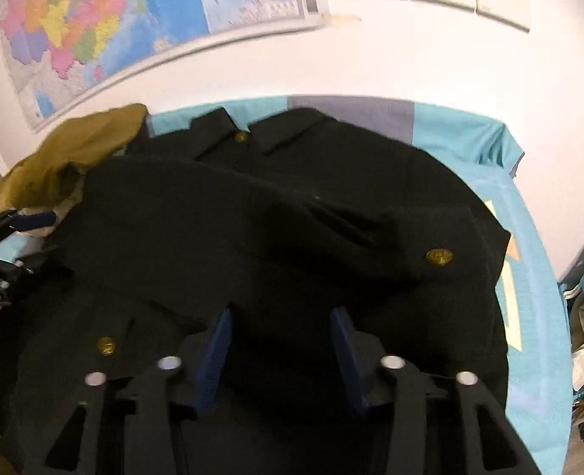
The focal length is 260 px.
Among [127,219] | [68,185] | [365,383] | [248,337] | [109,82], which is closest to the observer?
[365,383]

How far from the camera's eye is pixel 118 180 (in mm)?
203

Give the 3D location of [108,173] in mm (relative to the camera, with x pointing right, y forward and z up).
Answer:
(-185, 214, 67)

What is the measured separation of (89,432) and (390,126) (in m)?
0.365

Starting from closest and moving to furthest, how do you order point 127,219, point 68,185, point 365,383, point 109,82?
1. point 365,383
2. point 127,219
3. point 68,185
4. point 109,82

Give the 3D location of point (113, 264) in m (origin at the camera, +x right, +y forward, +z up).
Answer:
(-0.136, 0.166, -0.019)

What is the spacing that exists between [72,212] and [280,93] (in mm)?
298

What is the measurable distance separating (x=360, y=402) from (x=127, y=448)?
6.2 centimetres

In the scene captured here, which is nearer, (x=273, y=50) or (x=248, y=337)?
(x=248, y=337)

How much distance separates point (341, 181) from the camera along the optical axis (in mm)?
195

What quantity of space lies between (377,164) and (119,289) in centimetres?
22.5

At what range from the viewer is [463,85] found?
0.228m

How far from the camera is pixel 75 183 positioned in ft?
0.848

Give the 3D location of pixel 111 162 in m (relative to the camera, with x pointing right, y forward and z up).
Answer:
(-0.189, 0.222, 0.082)

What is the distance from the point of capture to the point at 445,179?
18.7 cm

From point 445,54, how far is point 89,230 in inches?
16.38

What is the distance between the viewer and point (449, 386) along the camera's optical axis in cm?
6.1

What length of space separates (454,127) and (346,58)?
6.31 inches

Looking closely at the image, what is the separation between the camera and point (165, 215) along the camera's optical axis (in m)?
0.175

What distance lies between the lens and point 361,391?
0.208 feet

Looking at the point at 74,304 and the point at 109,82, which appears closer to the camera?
the point at 74,304

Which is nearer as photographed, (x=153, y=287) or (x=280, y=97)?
(x=153, y=287)

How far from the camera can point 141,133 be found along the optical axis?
382mm
